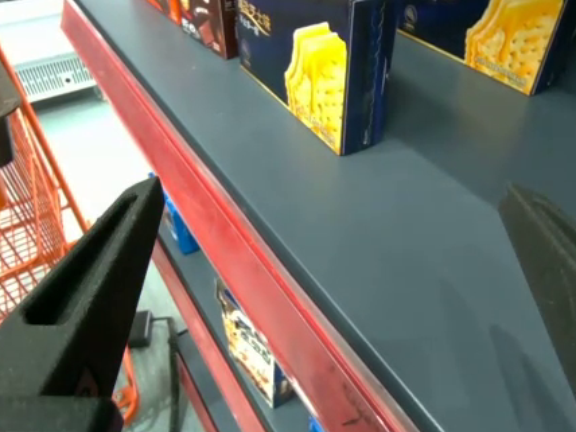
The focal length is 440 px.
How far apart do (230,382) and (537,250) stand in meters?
0.551

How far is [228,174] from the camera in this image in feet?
1.091

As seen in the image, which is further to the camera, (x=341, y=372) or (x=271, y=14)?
(x=271, y=14)

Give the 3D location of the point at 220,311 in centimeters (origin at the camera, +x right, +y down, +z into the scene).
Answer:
(-9.8, 13.9, 65.0)

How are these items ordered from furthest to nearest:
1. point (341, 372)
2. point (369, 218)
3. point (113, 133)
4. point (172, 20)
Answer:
1. point (113, 133)
2. point (172, 20)
3. point (369, 218)
4. point (341, 372)

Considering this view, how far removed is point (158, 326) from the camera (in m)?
1.138

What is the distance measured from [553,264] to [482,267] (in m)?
0.177

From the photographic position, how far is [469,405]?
0.213 meters

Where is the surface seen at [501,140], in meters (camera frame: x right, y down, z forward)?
(0.172, -0.061, 0.346)

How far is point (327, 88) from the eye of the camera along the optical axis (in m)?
0.333

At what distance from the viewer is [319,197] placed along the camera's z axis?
31.2 cm

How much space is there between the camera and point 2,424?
0.063 metres

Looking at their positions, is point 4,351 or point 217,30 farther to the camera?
point 217,30

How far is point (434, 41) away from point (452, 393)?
360 mm

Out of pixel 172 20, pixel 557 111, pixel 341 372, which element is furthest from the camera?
pixel 172 20

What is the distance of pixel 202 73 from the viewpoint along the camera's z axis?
0.435 meters

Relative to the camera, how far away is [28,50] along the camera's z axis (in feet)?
5.911

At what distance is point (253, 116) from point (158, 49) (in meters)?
0.168

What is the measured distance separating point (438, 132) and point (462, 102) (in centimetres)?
5.3

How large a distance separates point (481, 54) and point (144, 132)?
1.072 ft

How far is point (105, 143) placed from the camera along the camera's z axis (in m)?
1.771

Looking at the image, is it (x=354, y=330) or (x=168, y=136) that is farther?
(x=168, y=136)

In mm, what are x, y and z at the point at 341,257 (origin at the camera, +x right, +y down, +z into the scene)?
(33, 26, 276)
